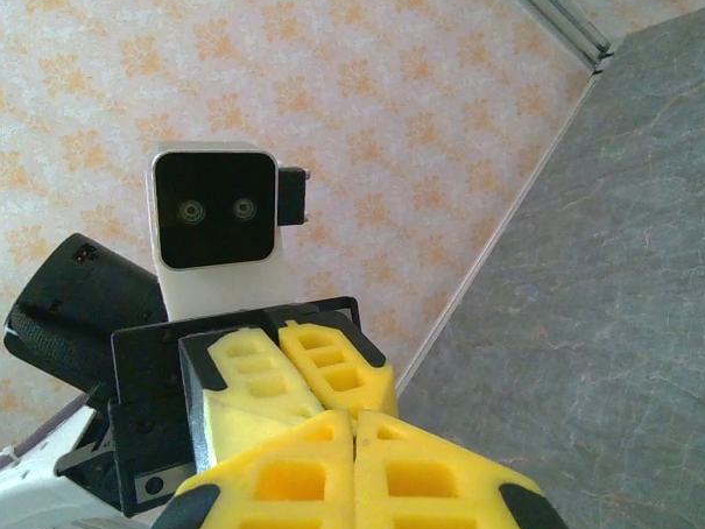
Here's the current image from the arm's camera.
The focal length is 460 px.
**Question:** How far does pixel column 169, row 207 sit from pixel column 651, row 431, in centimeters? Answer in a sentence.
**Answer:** The segment joining pixel column 651, row 431 and pixel column 169, row 207 has a length of 36.9cm.

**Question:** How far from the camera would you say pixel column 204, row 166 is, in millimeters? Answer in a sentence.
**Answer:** The camera sees pixel column 204, row 166 at a depth of 163mm.

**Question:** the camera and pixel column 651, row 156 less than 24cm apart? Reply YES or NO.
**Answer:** NO

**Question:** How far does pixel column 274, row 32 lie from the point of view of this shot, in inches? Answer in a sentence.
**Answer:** Looking through the camera, pixel column 274, row 32 is about 24.1in away.

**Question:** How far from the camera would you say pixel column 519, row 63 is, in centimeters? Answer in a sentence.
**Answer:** The z-distance from the camera to pixel column 519, row 63 is 70.0cm.

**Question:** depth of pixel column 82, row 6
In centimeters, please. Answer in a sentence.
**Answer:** Relative to the camera, pixel column 82, row 6 sits at a depth of 55.7cm.

